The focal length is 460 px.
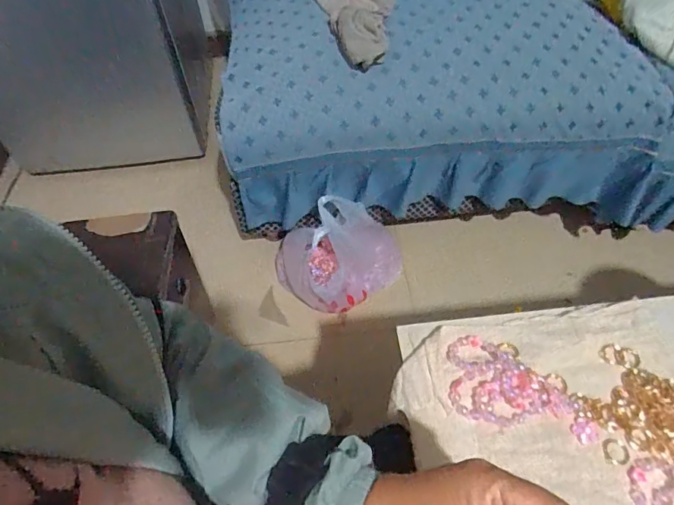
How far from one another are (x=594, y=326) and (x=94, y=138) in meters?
1.919

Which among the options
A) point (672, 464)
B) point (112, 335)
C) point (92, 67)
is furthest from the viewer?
point (92, 67)

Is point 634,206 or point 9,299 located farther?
point 634,206

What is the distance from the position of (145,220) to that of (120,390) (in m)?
0.436

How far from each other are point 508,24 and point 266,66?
51.1 centimetres

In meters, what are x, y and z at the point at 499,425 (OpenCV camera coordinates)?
(0.158, 0.169, 0.444)

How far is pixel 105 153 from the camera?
1886 mm

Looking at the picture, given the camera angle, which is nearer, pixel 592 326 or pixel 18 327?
pixel 18 327

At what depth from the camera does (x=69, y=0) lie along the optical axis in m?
1.309

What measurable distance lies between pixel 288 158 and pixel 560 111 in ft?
1.794

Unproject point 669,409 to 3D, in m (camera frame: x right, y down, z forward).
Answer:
(0.320, 0.151, 0.438)

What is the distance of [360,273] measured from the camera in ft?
3.569

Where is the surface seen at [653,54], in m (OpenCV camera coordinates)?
(0.660, -0.414, 0.949)

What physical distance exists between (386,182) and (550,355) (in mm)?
587

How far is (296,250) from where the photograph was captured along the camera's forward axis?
1110mm

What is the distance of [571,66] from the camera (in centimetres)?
90.4

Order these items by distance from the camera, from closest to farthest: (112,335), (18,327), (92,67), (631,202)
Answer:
(18,327) → (112,335) → (631,202) → (92,67)

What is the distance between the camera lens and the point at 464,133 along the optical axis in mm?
890

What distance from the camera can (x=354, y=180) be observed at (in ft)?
3.230

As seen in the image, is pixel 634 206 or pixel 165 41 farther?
pixel 165 41

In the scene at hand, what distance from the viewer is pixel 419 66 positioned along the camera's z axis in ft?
2.935

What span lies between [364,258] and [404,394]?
656 millimetres

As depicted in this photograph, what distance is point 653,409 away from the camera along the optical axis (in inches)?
17.36
